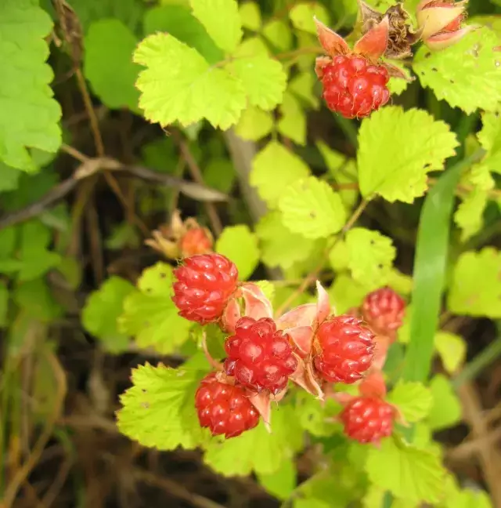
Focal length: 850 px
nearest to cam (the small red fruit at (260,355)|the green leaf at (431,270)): the small red fruit
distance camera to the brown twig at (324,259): 166 mm
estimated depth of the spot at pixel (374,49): 140 mm
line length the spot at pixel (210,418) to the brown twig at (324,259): 47 mm
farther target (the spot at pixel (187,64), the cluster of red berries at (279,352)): the spot at pixel (187,64)
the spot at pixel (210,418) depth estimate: 132 mm
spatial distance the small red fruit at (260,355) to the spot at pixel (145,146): 101 mm
